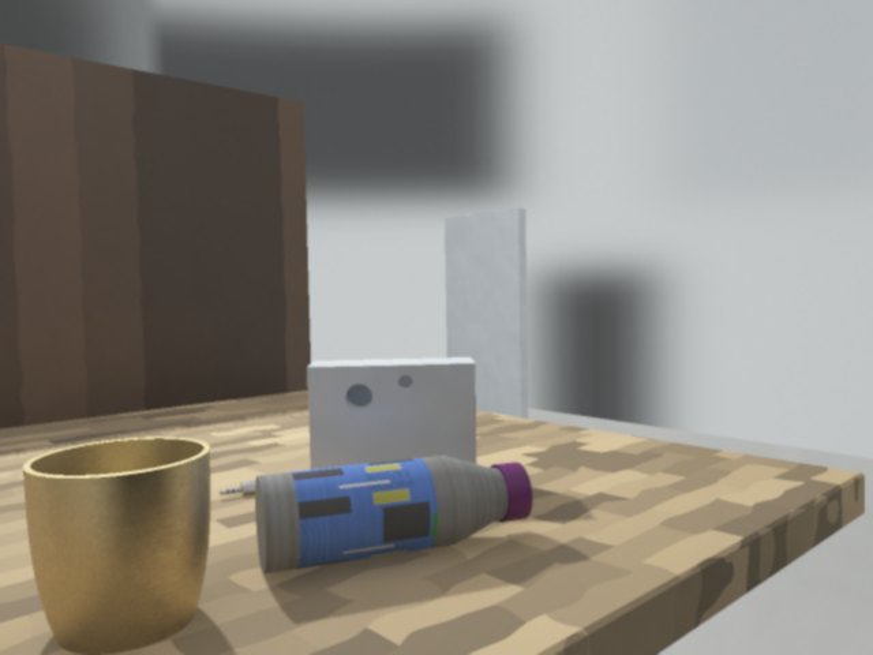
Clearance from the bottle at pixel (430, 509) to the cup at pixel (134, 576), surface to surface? 0.024 m
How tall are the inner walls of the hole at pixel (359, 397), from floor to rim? 0.013 m
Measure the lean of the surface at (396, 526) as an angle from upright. 6°
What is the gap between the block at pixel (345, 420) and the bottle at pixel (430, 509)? 0.072 m
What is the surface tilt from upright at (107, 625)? 12°
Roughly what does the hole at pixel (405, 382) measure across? 0.009 m
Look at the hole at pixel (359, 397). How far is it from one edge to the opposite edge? 0.017 m
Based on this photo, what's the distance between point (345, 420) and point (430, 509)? 0.136 m
